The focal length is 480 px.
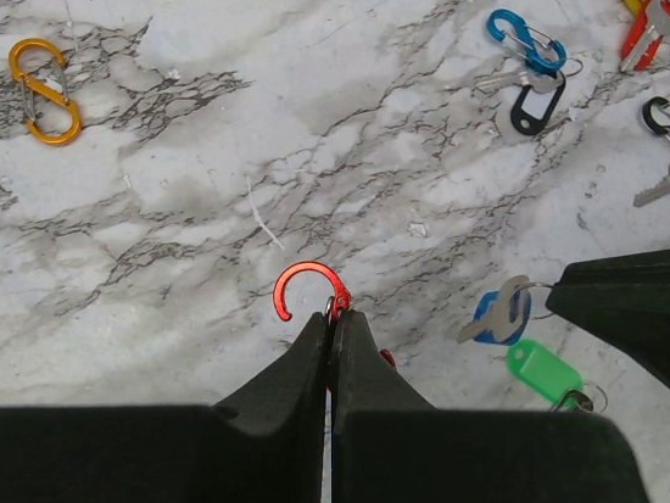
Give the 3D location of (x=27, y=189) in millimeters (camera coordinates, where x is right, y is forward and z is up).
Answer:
(-142, 228, 29)

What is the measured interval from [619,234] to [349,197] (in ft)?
0.53

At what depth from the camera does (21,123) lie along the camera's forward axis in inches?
9.11

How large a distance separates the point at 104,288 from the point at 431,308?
0.527ft

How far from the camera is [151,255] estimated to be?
23.2 centimetres

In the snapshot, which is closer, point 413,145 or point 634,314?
point 634,314

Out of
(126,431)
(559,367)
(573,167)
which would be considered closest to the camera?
(126,431)

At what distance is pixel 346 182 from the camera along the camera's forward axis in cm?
25.1

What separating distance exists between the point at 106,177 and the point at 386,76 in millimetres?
153

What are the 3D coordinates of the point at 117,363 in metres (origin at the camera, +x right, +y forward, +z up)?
(-0.100, 0.223, -0.052)

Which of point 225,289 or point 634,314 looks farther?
point 225,289

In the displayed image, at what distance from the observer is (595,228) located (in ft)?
0.89

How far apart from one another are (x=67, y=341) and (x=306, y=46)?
0.19 metres

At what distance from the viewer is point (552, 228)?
0.27 metres

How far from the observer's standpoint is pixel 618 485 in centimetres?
2.9

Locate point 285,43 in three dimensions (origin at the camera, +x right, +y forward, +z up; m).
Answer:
(-0.026, 0.257, 0.110)

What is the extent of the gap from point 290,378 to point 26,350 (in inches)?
7.20

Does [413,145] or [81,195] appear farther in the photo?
[413,145]

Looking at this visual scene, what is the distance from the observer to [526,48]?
0.889 ft

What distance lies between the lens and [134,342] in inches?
8.87

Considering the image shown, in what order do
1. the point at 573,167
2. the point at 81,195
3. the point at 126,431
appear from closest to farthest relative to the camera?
the point at 126,431, the point at 81,195, the point at 573,167

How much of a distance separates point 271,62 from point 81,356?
17.1 cm

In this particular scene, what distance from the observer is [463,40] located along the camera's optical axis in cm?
27.3
